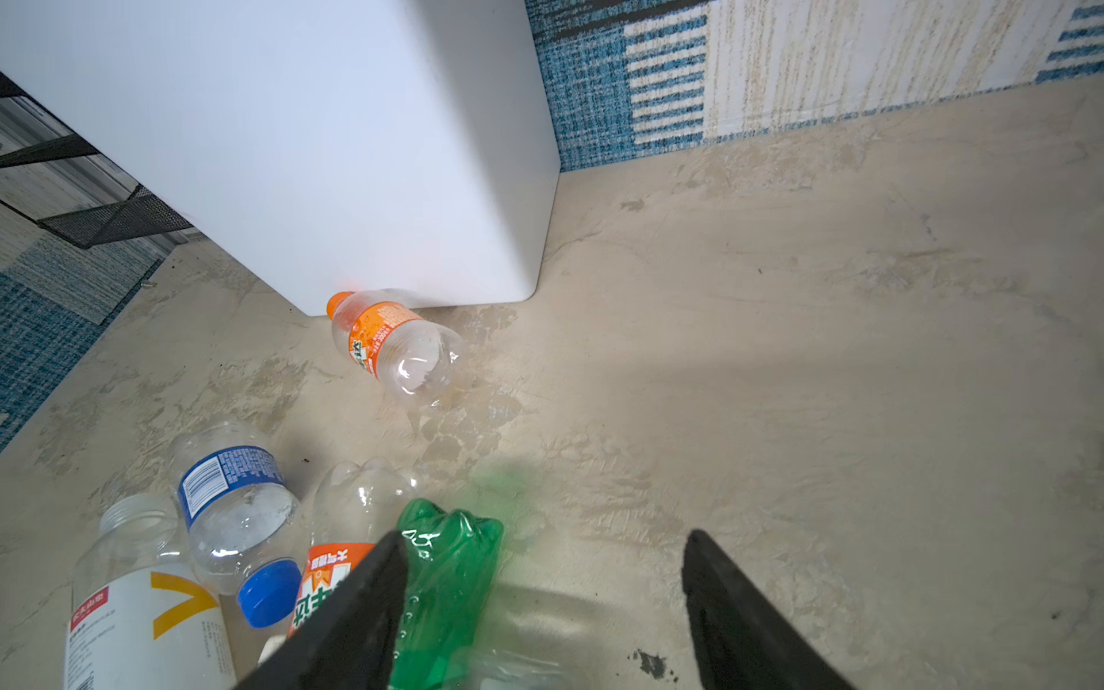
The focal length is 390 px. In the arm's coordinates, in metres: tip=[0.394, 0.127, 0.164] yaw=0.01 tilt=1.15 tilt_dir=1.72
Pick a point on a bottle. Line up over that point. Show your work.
Bottle: pixel (243, 516)
Spot straight below the gripper: (622, 618)
Gap right in the picture ~ -0.222 m
Gap up in the picture ~ 0.052 m
Picture right, in the arm's axes = (cos(yaw), sin(yaw)) = (cos(0.01), sin(0.01)) = (1.000, 0.010)
Picture up, in the arm's axes = (-sin(yaw), cos(yaw)) = (-0.010, 1.000)
Move = gap right * picture right + gap up * picture up = -0.222 * (1.000, 0.010) + 0.052 * (-0.010, 1.000) = (-0.223, 0.050) m
New position = tip + move = (0.394, 0.127) + (-0.223, 0.050) = (0.171, 0.177) m
Length of the move = sqrt((-0.223)**2 + 0.050**2) = 0.229 m
Lined up already (within 0.02 m)? 0.229 >= 0.02, so no
